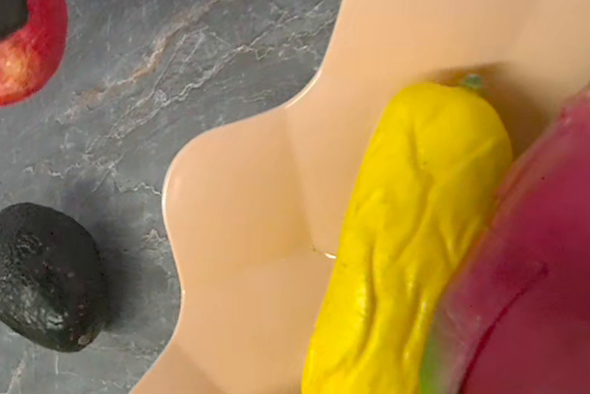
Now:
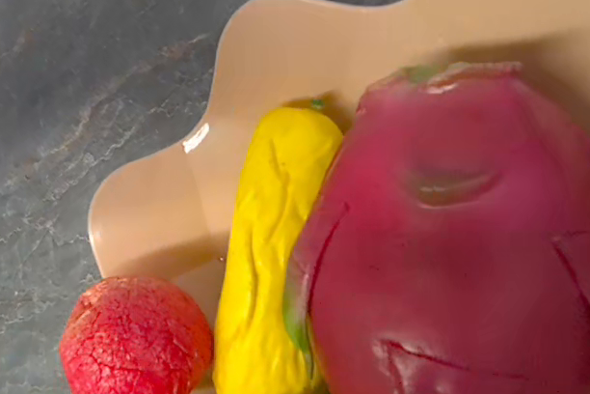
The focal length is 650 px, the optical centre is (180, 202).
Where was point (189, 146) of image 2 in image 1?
[292, 110]
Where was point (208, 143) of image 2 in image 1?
[315, 108]
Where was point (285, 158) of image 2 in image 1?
[429, 155]
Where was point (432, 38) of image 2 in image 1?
out of view
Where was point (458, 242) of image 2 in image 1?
out of view
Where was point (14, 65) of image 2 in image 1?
out of view
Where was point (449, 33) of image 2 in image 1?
out of view
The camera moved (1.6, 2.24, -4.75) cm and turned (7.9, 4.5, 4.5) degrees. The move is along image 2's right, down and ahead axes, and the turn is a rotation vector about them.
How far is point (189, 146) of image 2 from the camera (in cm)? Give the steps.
Same point in image 1: (292, 110)
Lens distortion: small, but non-square pixels can throw off triangulation
Depth by eye ≈ 27.6 cm
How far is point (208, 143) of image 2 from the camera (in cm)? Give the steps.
Same point in image 1: (315, 108)
Lens distortion: small, but non-square pixels can throw off triangulation
Depth by eye ≈ 27.3 cm
